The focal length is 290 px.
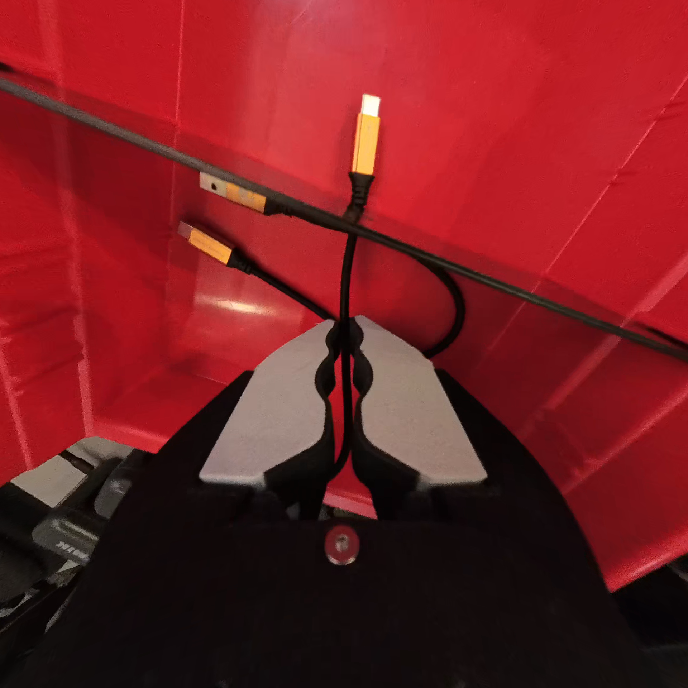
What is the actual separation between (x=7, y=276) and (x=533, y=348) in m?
0.20

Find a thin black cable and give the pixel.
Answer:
(347, 283)

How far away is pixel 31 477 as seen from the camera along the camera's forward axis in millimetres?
284

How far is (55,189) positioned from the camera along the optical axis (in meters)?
0.09

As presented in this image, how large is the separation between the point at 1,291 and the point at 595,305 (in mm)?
208

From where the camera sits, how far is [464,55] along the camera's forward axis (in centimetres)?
10.8

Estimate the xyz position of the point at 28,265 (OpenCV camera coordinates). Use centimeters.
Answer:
(-10.3, -2.6, 9.4)

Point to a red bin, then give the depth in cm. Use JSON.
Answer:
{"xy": [484, 111], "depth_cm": 11.6}

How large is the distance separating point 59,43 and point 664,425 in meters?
0.20

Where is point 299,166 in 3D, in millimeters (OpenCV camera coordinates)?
(-20, -80, 130)

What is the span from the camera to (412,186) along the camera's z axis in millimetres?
130

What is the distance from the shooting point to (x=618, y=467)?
0.09m

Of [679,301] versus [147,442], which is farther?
[147,442]

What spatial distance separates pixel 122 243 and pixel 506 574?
0.540 feet

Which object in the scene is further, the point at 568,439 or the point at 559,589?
the point at 568,439

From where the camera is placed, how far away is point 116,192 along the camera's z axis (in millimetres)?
112

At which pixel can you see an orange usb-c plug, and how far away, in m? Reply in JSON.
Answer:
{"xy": [366, 145], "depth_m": 0.114}

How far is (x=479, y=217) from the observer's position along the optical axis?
133 millimetres

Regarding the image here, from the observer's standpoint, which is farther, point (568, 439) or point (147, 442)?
point (147, 442)

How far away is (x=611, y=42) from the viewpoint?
0.339 ft
